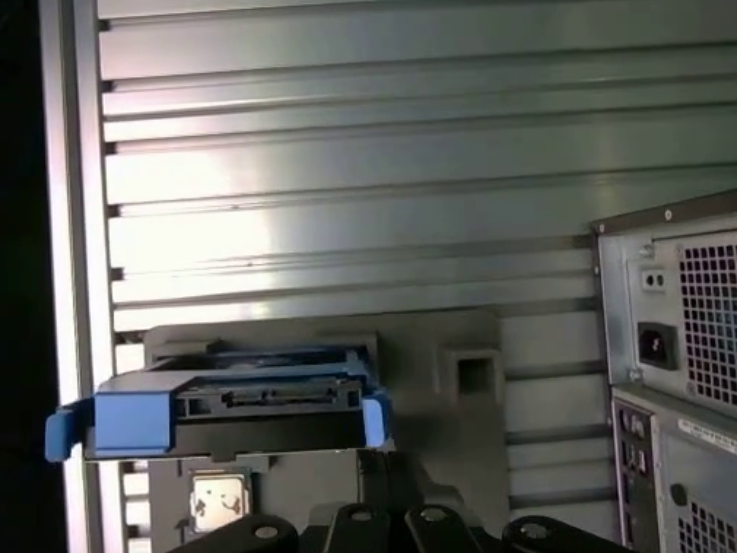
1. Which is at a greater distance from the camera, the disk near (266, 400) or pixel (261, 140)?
pixel (261, 140)
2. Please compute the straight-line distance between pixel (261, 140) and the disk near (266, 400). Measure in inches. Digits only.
8.0
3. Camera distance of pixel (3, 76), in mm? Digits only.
1156
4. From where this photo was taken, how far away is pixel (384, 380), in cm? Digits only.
35.6
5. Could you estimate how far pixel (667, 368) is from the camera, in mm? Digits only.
315
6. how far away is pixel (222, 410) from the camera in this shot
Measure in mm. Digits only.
203
